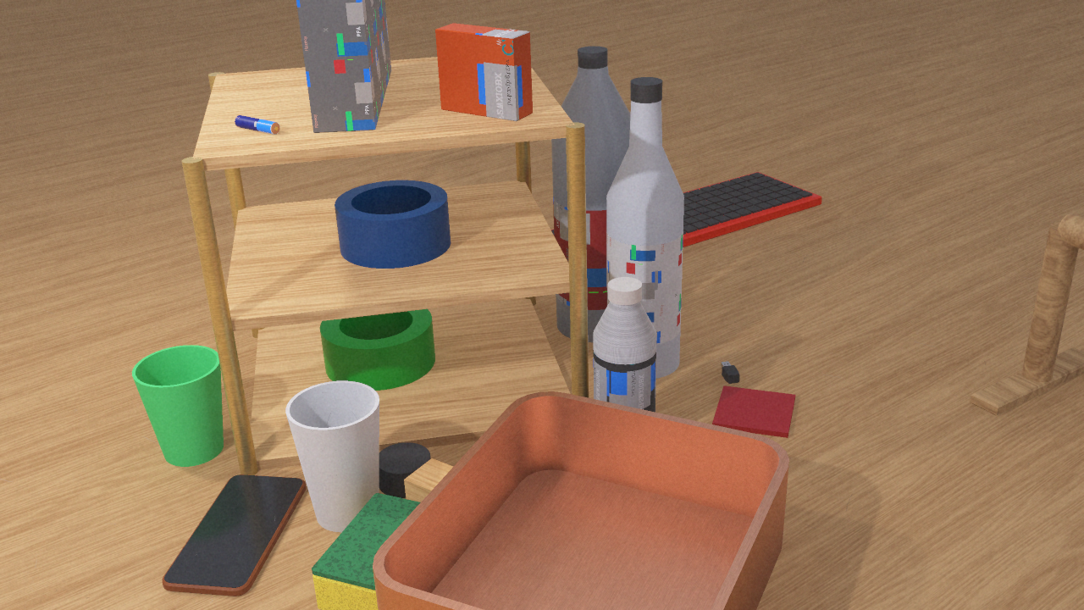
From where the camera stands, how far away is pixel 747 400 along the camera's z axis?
3.516ft

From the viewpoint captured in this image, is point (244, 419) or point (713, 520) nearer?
point (713, 520)

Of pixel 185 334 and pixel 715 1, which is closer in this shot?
pixel 185 334

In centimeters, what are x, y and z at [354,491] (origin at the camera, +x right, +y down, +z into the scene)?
(-15.4, 15.3, 89.7)

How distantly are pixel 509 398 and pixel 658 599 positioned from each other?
30.9 cm

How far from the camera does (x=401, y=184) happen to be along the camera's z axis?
1080 mm

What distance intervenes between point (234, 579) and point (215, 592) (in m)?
0.017

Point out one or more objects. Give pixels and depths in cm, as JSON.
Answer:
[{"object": "bottle", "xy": [649, 222], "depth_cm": 104.6}, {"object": "cup", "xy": [183, 405], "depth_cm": 97.2}]

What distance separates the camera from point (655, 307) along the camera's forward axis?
108.8cm

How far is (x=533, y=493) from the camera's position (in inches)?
37.44

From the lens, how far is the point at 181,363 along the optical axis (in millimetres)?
1029

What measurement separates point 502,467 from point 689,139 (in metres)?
1.021

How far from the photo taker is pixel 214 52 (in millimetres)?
2479

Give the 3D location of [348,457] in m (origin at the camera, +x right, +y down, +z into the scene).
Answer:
(-0.155, 0.123, 0.877)

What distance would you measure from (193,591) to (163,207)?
2.917 ft

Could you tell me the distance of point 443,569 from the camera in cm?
85.4

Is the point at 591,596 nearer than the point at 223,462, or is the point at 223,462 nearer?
the point at 591,596

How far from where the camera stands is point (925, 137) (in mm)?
1786
